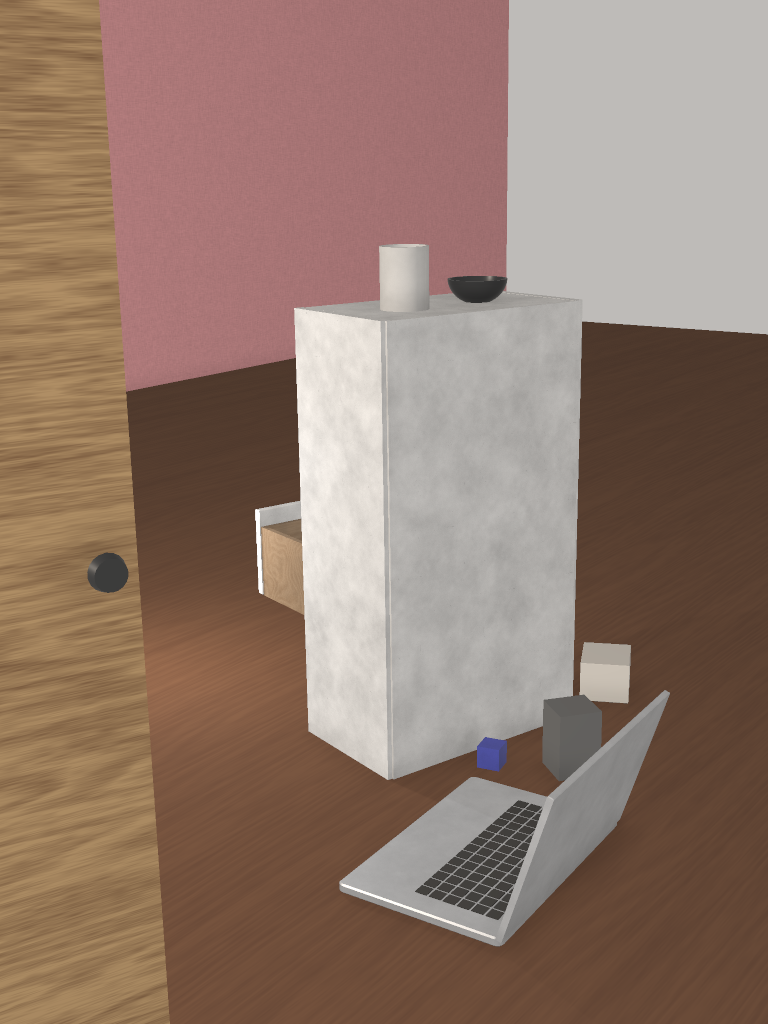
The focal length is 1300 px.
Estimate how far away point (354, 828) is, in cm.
170.1
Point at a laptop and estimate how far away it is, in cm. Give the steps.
Pixel: (492, 838)
Edge pixels: (415, 917), (657, 724)
Apparent span = √((657 − 415)² + (917 − 724)²) = 310 px
Real span ≈ 38.7 cm
Distance from the camera = focal length × real span ÷ apparent span = 1300 × 38.7 ÷ 310 = 162.3 cm
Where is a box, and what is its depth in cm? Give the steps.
Pixel: (605, 672)
Edge pixels: (580, 671), (629, 674)
Apparent span = √((629 − 580)² + (674 − 671)²) = 49 px
Real span ≈ 7.8 cm
Distance from the camera = focal length × real span ÷ apparent span = 1300 × 7.8 ÷ 49 = 206.9 cm
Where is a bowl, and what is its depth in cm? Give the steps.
Pixel: (477, 288)
Edge pixels: (450, 289), (503, 289)
Apparent span = 503 − 450 = 53 px
Real span ≈ 7.5 cm
Distance from the camera = focal length × real span ÷ apparent span = 1300 × 7.5 ÷ 53 = 184.0 cm
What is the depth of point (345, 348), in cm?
173.4
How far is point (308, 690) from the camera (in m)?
1.970
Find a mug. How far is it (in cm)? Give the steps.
Pixel: (404, 277)
Edge pixels: (404, 244), (404, 311)
Apparent span = 311 − 244 = 67 px
Real span ≈ 8.9 cm
Distance from the camera = focal length × real span ÷ apparent span = 1300 × 8.9 ÷ 67 = 172.7 cm
